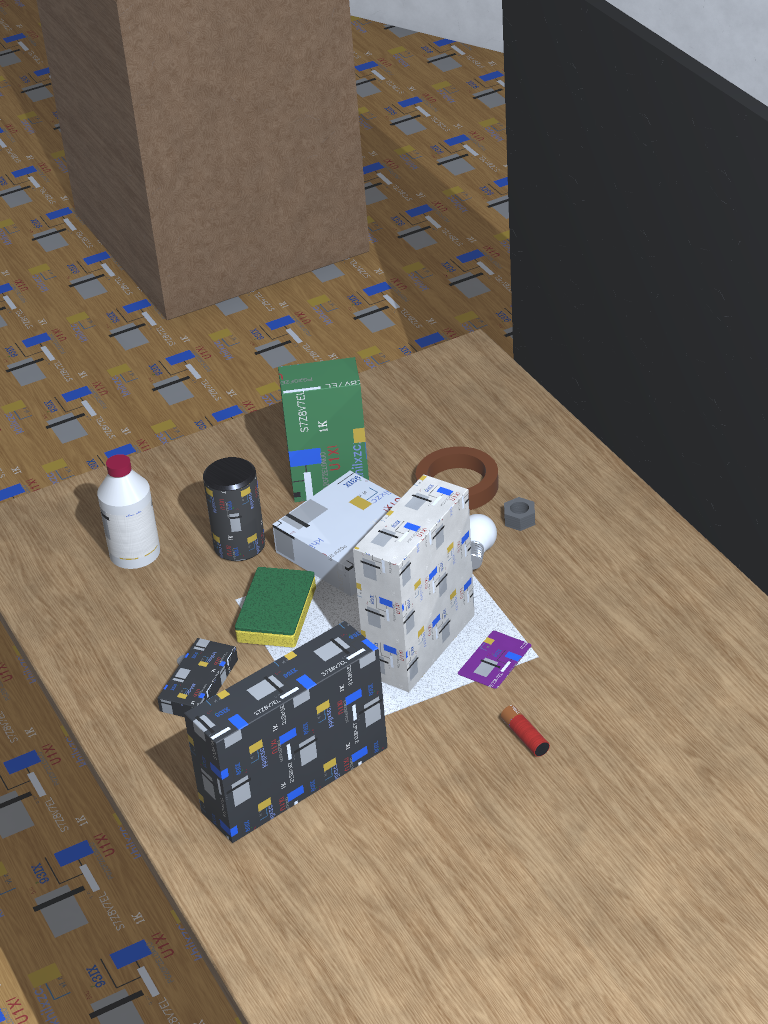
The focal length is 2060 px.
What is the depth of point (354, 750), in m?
2.298
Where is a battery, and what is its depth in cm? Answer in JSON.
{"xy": [525, 731], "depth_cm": 231.5}
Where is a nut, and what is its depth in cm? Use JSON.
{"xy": [519, 513], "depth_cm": 264.3}
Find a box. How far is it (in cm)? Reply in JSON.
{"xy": [333, 528], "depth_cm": 257.0}
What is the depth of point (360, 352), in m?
4.167
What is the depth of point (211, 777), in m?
2.199
